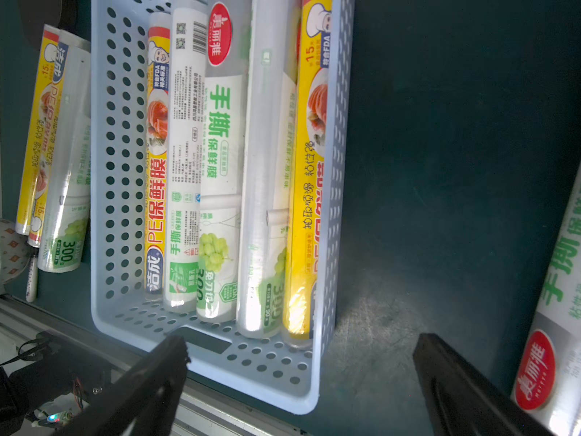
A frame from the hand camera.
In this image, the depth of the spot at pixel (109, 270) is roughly 27 cm.
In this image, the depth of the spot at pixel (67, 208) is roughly 36 cm.
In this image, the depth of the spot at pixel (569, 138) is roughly 17 cm.
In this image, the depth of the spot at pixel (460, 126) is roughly 20 cm.
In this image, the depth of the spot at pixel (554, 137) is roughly 18 cm.
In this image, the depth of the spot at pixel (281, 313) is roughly 23 cm.
